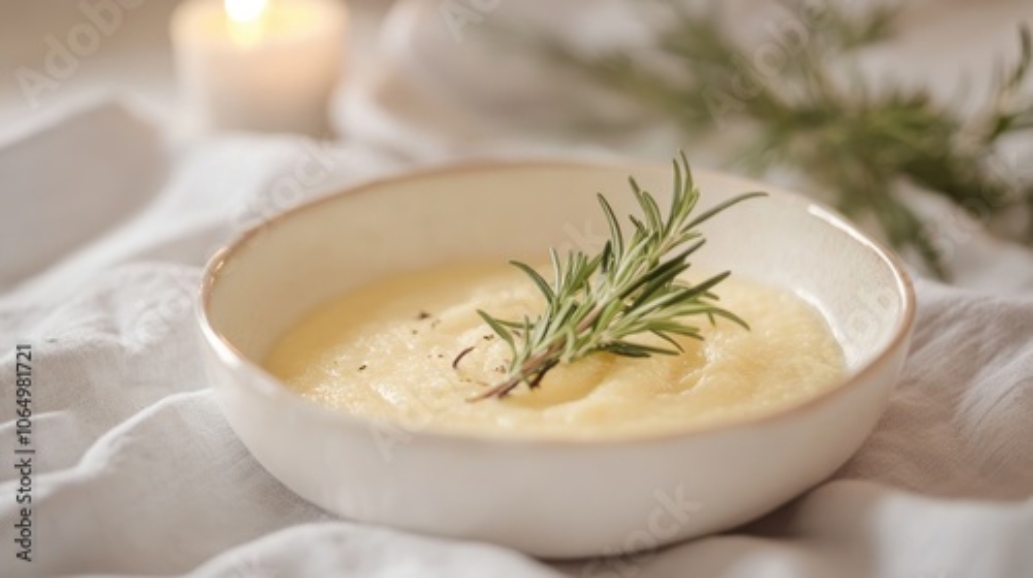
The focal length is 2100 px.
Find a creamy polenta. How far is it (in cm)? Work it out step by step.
Location: (583, 397)
Edges: (269, 356), (839, 368)
Apparent size = √((839 - 269)² + (368 - 356)²) = 570 px
Physical size ≈ 14.7 cm
Distance from the camera = focal length · physical size / apparent size = 2100 · 14.7 / 570 = 54.2 cm
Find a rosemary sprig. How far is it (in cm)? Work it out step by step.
Location: (618, 290)
Edges: (472, 399), (761, 193)
Apparent size = √((761 - 472)² + (399 - 193)²) = 355 px
Physical size ≈ 9.1 cm
Distance from the camera = focal length · physical size / apparent size = 2100 · 9.1 / 355 = 53.8 cm
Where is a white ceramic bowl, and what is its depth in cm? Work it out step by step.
Location: (546, 473)
Edges: (205, 349), (899, 368)
Apparent size = √((899 - 205)² + (368 - 349)²) = 694 px
Physical size ≈ 16.7 cm
Distance from the camera = focal length · physical size / apparent size = 2100 · 16.7 / 694 = 50.5 cm
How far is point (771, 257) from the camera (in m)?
0.610
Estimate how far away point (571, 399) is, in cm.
51.9
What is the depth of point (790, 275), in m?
0.603
